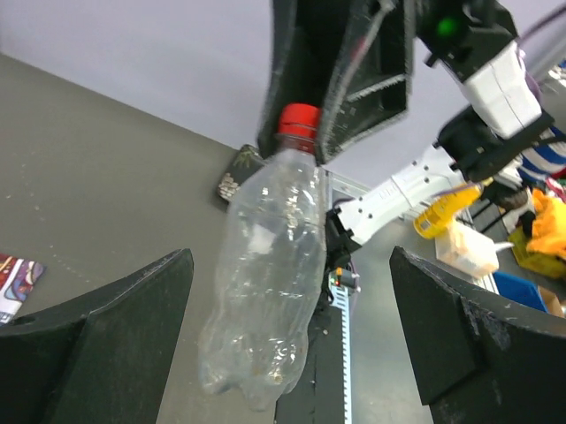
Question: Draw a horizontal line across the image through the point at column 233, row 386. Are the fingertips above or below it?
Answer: above

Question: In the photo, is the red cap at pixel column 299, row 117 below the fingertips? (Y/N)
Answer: N

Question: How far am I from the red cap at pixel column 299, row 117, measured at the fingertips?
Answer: ~7.5cm

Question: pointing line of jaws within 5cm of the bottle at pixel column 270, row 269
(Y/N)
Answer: Y

